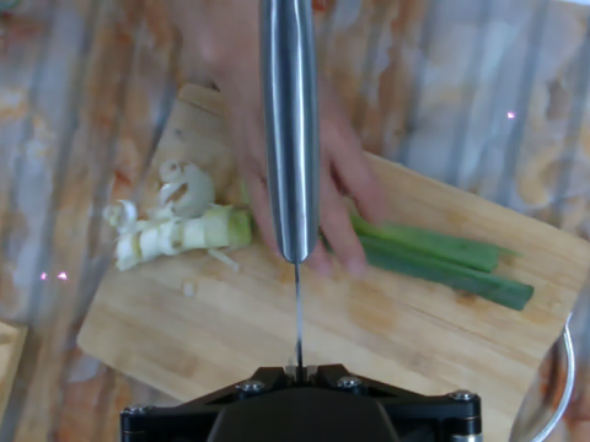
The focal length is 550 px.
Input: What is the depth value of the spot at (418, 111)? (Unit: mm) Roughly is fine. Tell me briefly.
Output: The camera sees the spot at (418, 111) at a depth of 432 mm.
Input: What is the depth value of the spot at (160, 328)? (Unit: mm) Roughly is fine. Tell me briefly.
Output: The camera sees the spot at (160, 328) at a depth of 443 mm.
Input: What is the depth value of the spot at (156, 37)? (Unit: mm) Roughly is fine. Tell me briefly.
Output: The camera sees the spot at (156, 37) at a depth of 471 mm.
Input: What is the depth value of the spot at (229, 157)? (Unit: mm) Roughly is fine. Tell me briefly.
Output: The camera sees the spot at (229, 157) at a depth of 438 mm.
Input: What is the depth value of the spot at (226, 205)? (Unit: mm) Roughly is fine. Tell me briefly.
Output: The camera sees the spot at (226, 205) at a depth of 436 mm.
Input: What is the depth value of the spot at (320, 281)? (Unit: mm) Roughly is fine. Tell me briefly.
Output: The camera sees the spot at (320, 281) at a depth of 423 mm.
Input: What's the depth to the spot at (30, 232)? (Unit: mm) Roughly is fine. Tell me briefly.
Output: The spot at (30, 232) is at a depth of 482 mm.
